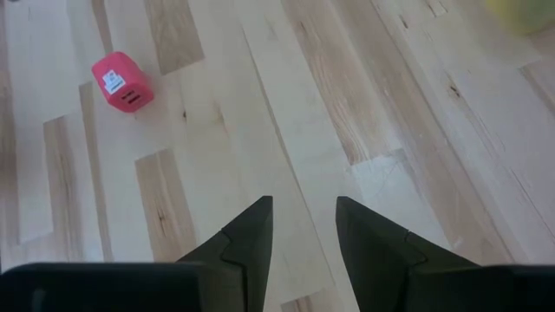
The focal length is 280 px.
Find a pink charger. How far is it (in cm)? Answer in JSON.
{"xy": [122, 81], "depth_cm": 24.1}
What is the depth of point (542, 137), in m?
0.211
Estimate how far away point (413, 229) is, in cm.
21.0
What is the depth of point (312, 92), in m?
0.249
